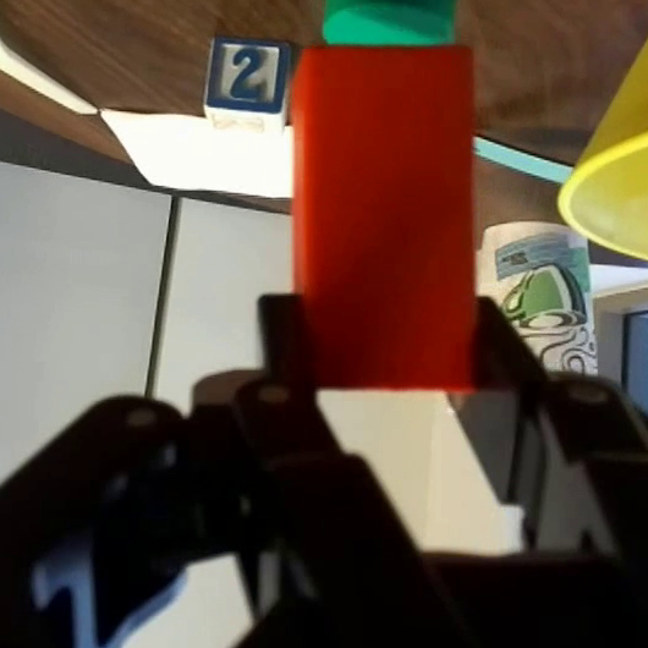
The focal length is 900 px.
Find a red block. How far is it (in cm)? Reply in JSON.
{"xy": [383, 97], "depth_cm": 15.7}
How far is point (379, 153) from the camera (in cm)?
15.6
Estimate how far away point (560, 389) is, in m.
0.128
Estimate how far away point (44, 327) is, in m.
1.692
